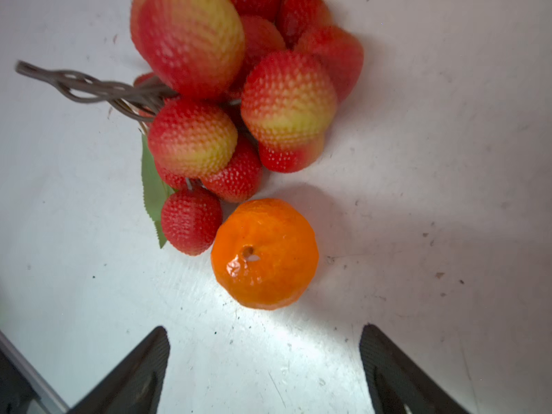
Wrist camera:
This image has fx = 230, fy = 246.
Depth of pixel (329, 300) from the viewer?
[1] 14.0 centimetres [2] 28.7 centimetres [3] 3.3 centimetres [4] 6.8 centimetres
[1] 14.0 centimetres
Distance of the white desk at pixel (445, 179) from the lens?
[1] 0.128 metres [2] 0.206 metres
[1] 0.128 metres
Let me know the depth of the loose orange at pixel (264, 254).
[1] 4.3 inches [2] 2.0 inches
[1] 4.3 inches
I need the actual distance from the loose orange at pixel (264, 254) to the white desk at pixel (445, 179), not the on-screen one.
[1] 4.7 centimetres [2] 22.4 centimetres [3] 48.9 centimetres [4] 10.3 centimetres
[4] 10.3 centimetres
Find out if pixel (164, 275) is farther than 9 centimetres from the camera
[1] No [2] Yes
[2] Yes
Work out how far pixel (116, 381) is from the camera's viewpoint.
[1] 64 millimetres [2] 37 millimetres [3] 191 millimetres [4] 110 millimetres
[1] 64 millimetres
